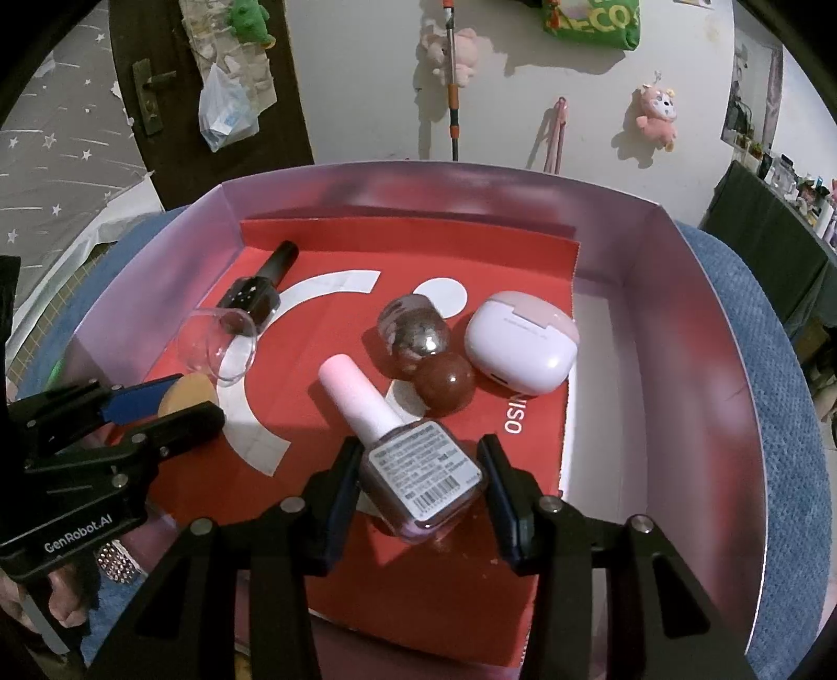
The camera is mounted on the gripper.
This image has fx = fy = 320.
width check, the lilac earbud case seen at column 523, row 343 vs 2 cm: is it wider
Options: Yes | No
Yes
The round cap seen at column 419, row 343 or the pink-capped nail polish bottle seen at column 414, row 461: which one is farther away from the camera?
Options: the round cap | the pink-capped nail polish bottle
the round cap
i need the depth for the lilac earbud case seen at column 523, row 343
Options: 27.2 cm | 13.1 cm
13.1 cm
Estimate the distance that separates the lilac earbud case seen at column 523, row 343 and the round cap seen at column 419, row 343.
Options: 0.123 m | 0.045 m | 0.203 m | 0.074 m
0.045 m
